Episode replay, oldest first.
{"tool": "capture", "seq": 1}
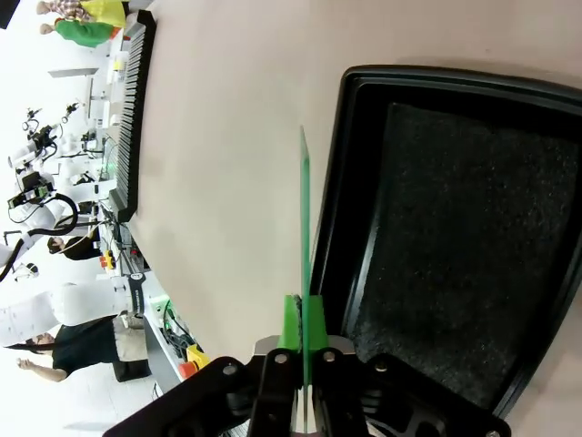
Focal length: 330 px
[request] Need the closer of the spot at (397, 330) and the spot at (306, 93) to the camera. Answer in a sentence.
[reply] That's the spot at (397, 330).
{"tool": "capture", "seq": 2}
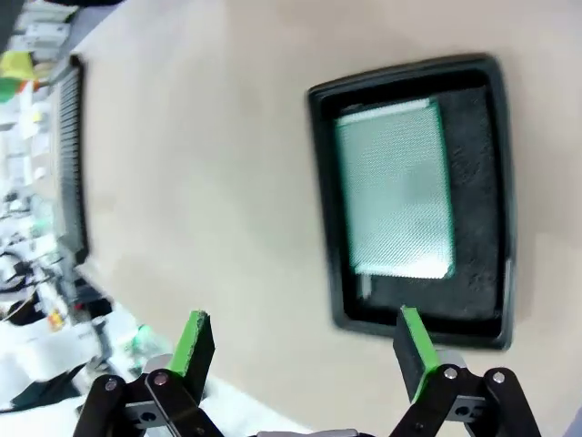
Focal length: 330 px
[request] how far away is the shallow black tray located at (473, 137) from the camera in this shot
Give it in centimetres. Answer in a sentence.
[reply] It's about 18.4 cm away.
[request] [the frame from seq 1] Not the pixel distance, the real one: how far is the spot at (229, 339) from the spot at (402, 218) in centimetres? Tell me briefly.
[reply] Estimated: 28.0 cm.
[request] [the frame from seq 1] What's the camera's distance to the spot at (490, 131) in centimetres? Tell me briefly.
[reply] Approximately 12.4 cm.
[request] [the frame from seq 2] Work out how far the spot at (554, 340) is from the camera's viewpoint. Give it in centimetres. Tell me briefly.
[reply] Around 17.0 cm.
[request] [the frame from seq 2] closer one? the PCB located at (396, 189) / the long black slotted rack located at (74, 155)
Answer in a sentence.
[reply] It's the PCB.
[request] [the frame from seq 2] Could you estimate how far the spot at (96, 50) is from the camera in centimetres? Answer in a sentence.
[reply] It's roughly 52.4 cm from the lens.
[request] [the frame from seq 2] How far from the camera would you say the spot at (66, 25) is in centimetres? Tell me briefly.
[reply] Roughly 301.2 cm from the viewpoint.
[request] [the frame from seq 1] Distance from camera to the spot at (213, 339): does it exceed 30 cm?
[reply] yes
